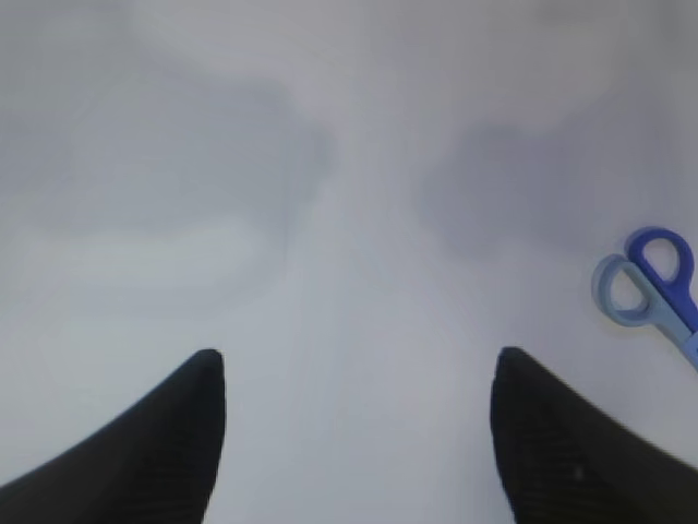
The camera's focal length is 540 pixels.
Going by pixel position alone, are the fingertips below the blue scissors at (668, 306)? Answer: yes
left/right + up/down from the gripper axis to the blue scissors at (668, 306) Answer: 152mm to the right / 50mm down
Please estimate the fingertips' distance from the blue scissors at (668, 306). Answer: 209mm
